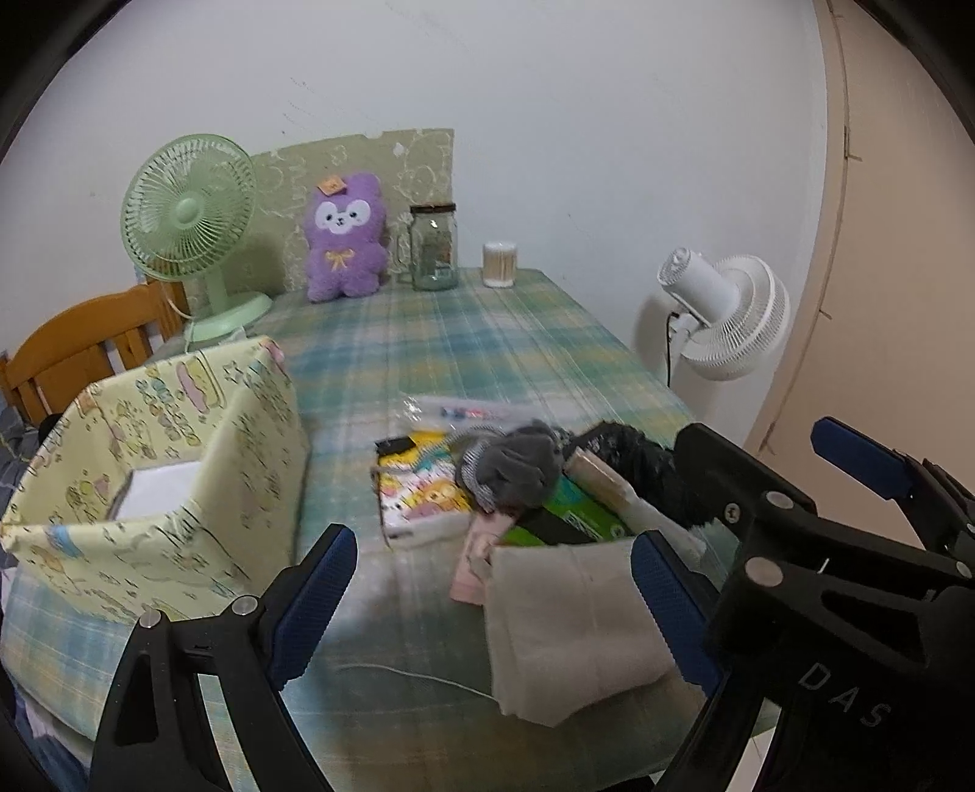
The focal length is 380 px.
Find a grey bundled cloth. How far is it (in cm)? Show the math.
Pixel: (512, 471)
Edge pixels: (501, 435), (523, 509)
Span in the image = √((523 − 501)² + (509 − 435)²) = 77 px
Real span ≈ 4.0 cm
Depth = focal length × real span / span in the image = 380 × 4.0 / 77 = 19.7 cm
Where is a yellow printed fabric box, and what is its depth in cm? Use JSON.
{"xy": [211, 523], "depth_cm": 10.7}
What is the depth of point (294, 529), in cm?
20.4
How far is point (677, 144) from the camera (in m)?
0.561
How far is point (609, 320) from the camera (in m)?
0.803
